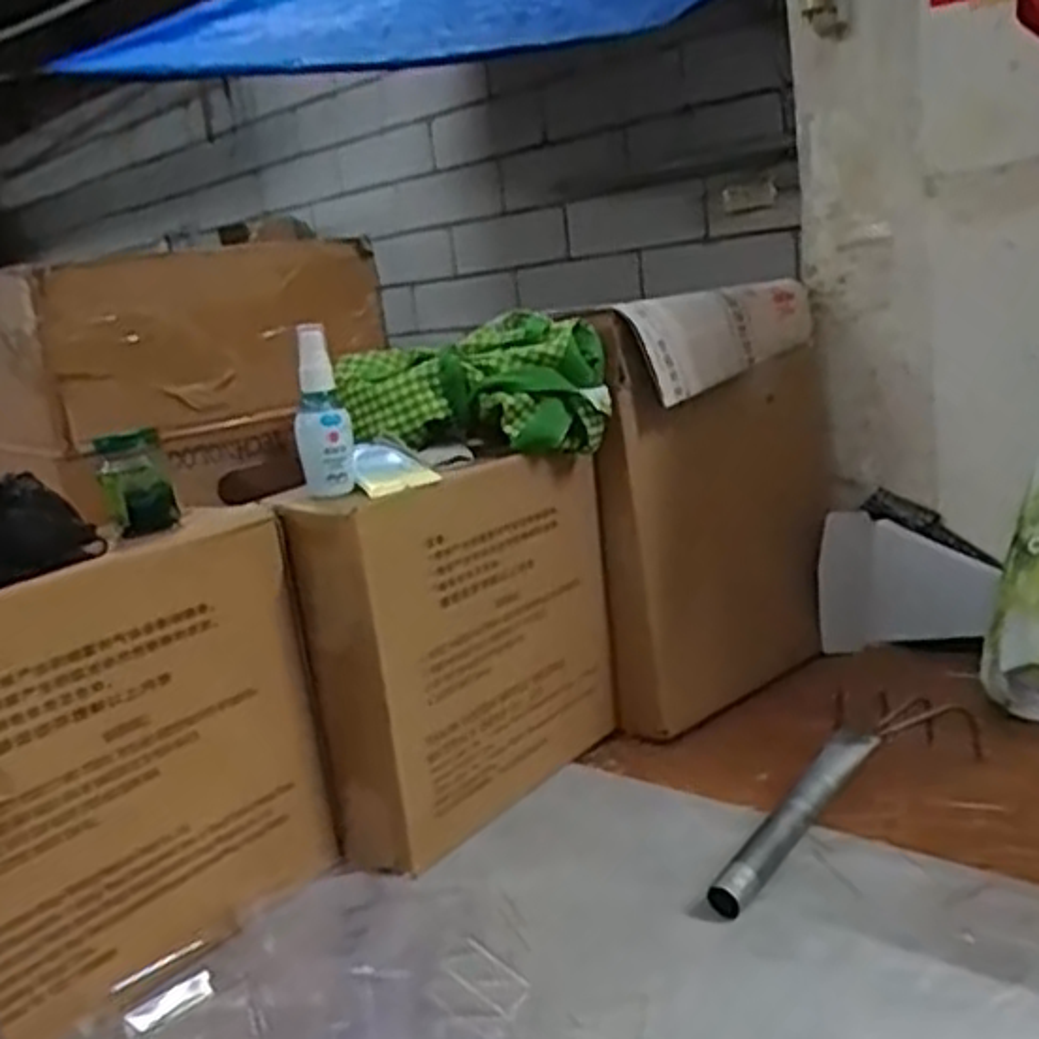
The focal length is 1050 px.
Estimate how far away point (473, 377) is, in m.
0.811
